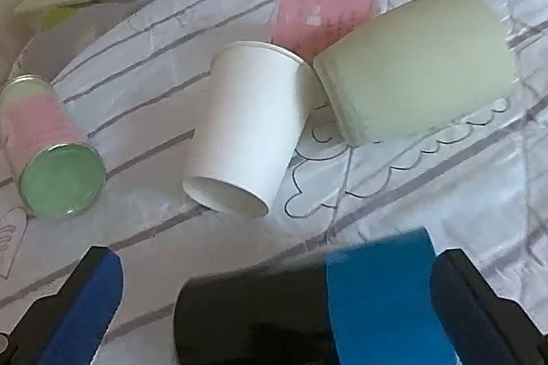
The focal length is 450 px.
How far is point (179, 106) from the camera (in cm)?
35.1
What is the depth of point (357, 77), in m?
0.236
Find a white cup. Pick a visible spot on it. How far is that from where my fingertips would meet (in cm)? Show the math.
Where the fingertips would meet: pixel (276, 260), depth ≈ 12.9 cm
White cup: pixel (263, 90), depth ≈ 25.2 cm
Ahead = object depth - fingertip depth = 25.2 - 12.9 = 12.3 cm
Right of the fingertips ≈ -0.6 cm
Down from the fingertips ≈ -6.3 cm
Total distance = sqrt(ahead^2 + right^2 + down^2) = sqrt(12.3^2 + (-0.6)^2 + (-6.3)^2) = 13.8 cm
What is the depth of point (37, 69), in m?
1.216
